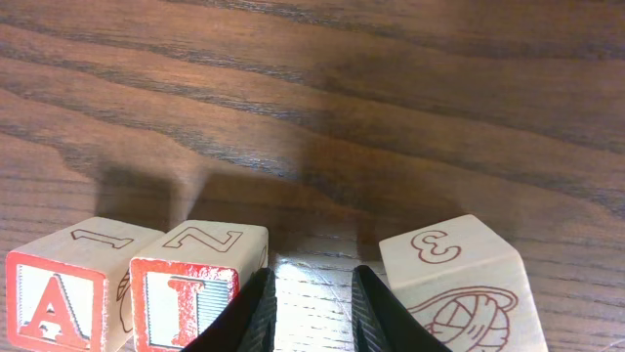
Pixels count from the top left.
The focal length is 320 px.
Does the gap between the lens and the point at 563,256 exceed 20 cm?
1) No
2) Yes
1) No
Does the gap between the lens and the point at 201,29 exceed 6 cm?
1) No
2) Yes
2) Yes
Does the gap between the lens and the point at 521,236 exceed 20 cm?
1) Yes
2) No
2) No
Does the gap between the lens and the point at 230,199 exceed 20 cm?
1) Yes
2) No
2) No
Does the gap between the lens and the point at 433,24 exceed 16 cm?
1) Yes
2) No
2) No
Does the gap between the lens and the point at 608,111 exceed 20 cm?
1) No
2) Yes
1) No
